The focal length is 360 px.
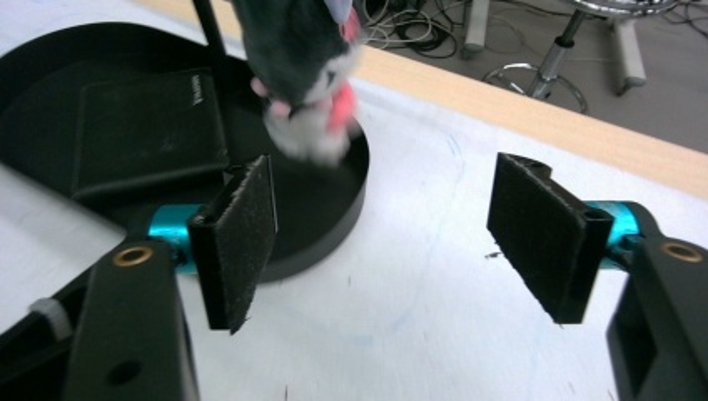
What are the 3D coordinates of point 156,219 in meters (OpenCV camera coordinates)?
(-0.047, 0.005, 0.085)

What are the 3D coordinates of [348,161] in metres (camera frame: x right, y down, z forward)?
(-0.004, -0.028, 0.264)

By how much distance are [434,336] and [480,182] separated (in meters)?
0.116

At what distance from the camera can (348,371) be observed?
0.189 m

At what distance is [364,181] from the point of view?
222 millimetres

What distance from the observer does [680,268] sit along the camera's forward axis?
0.064 meters

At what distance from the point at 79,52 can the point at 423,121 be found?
298 mm

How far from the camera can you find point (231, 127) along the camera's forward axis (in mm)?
280

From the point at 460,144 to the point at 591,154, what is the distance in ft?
0.378

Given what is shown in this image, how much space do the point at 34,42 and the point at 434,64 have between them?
127.9cm

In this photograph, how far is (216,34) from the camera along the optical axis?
255 millimetres

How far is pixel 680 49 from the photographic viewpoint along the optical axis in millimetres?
1456

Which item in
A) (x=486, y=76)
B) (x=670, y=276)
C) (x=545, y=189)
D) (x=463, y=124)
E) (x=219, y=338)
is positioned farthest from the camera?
(x=486, y=76)

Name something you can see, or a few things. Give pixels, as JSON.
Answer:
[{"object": "small dark plush toy", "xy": [304, 76]}]

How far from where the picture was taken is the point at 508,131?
29.0cm

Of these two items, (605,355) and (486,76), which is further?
(486,76)

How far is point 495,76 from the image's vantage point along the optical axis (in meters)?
1.284

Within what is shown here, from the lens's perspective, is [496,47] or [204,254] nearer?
[204,254]
